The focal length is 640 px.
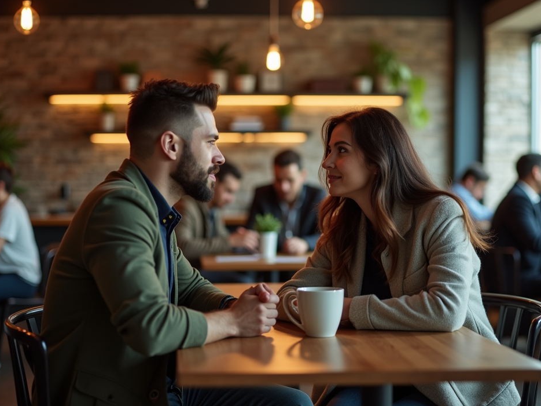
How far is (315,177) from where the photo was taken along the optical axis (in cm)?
733

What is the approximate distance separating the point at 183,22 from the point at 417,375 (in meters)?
6.47

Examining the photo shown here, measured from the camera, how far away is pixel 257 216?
365 cm

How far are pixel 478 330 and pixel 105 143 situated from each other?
6.06 meters

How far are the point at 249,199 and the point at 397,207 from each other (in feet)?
17.6

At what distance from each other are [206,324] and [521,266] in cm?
349

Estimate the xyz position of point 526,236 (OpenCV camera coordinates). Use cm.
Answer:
(167, 22, 418)

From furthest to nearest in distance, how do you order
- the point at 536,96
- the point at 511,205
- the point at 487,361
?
1. the point at 536,96
2. the point at 511,205
3. the point at 487,361

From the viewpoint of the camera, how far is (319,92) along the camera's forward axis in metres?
6.89

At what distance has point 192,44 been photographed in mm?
7087

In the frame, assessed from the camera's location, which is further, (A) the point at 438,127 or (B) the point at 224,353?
(A) the point at 438,127

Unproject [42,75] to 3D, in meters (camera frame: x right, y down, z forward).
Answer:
(-2.52, -1.41, 7.06)

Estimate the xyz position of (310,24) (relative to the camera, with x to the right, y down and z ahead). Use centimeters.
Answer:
(22, -98, 351)

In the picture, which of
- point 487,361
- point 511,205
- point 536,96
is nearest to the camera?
point 487,361

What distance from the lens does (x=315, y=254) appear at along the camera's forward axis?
1.97 m

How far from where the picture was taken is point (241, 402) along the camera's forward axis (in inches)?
67.9

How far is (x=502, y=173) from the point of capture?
23.0 ft

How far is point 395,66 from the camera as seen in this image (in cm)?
690

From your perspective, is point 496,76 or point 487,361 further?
point 496,76

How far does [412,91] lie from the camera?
23.0 ft

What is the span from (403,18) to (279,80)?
1579 mm

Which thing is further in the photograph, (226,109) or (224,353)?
(226,109)

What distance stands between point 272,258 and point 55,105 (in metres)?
4.55
